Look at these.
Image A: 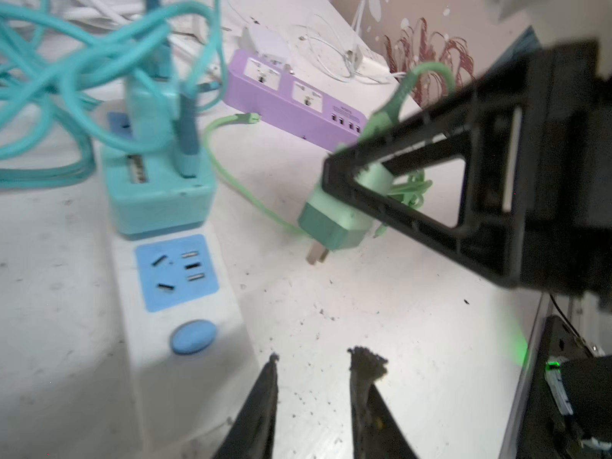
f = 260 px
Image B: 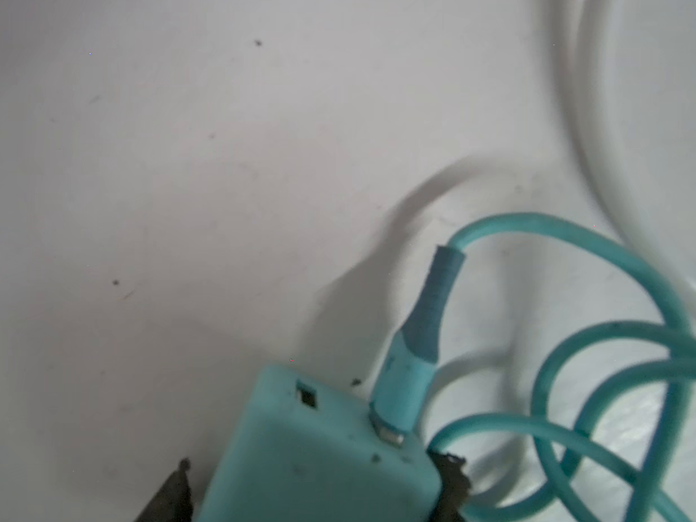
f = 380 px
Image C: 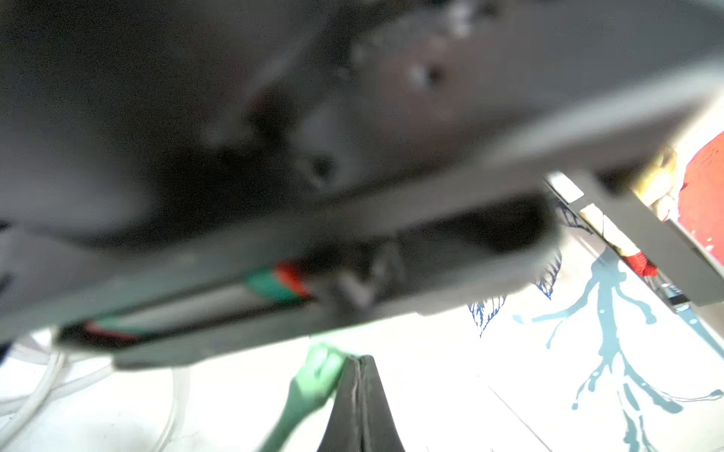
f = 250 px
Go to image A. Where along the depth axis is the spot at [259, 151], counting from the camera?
Approximately 245 millimeters
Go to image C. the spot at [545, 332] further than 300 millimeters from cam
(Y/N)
Y
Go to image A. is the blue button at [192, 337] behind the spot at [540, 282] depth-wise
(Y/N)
Y
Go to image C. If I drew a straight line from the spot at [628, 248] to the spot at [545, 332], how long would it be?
Approximately 285 millimeters
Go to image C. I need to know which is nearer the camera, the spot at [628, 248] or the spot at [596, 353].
The spot at [628, 248]
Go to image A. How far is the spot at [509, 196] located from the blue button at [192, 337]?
Approximately 135 millimeters
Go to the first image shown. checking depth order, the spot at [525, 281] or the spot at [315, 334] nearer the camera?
The spot at [525, 281]
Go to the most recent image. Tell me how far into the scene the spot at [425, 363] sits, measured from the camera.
Approximately 446 millimeters
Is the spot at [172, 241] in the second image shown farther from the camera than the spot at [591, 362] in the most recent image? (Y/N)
N
